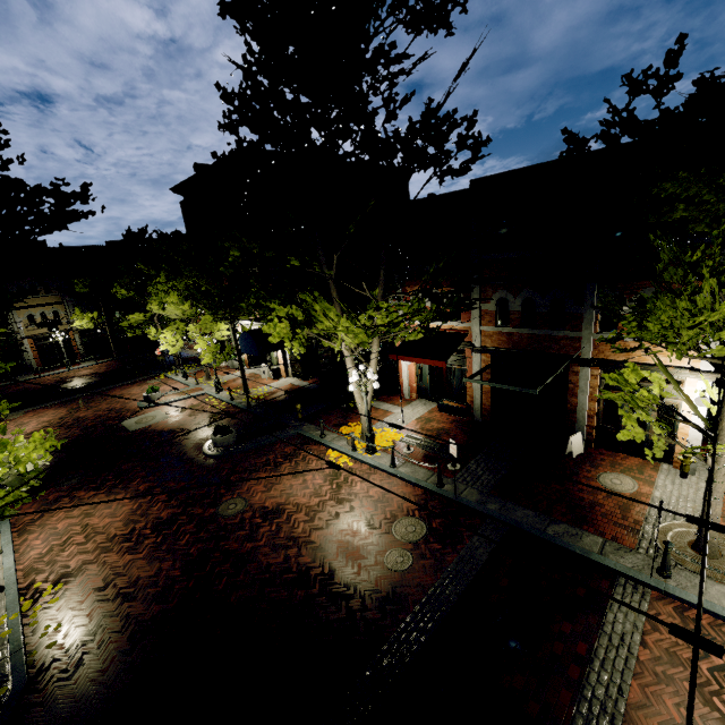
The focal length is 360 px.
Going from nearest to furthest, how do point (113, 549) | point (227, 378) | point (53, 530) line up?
1. point (113, 549)
2. point (53, 530)
3. point (227, 378)

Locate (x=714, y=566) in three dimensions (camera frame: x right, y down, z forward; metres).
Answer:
(7.90, 4.59, 8.14)

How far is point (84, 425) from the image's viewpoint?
2081cm

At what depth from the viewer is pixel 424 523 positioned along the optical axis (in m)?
10.5

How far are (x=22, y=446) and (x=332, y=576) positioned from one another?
8.02 meters

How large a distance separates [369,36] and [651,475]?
15569mm

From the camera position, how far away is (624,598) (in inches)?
308

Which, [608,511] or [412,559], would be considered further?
[608,511]

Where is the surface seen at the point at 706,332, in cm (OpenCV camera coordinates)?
(578, -50, 610)

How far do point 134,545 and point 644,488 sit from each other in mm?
15428

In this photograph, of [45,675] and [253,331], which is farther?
[253,331]

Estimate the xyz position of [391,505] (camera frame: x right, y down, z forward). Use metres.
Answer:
(0.91, 4.53, 11.47)

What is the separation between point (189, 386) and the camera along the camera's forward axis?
82.8 feet

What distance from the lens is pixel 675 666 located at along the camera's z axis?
652 cm

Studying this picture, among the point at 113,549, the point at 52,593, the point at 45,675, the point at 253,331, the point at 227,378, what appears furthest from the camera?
the point at 227,378

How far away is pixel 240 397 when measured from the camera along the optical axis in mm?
22156

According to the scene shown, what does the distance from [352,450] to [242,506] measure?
4537 mm

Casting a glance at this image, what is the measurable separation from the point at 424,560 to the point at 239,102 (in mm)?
13736

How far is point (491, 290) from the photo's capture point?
14188 millimetres

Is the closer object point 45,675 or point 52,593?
point 45,675

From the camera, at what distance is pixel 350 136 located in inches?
559

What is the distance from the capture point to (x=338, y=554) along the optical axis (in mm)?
9805

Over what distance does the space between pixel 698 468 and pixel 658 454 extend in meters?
5.95
